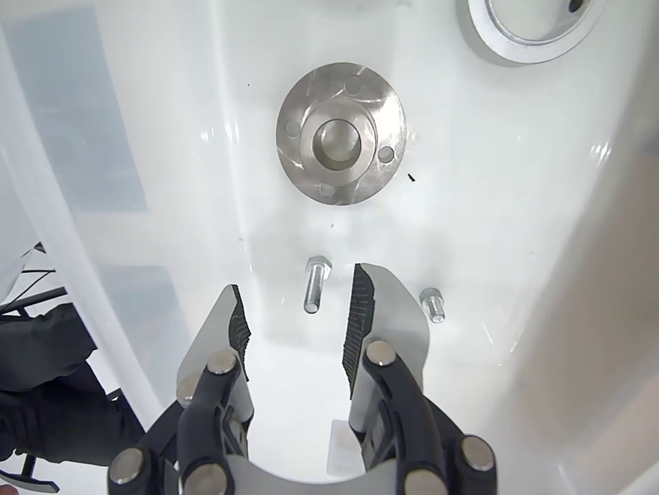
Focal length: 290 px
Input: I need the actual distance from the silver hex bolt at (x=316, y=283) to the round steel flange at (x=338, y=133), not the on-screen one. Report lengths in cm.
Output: Approximately 7.6cm.
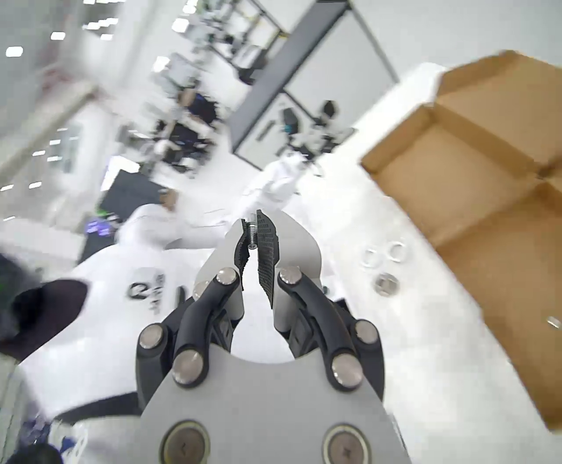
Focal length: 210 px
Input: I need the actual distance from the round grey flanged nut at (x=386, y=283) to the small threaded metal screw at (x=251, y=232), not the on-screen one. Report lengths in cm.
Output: Approximately 48.0cm.
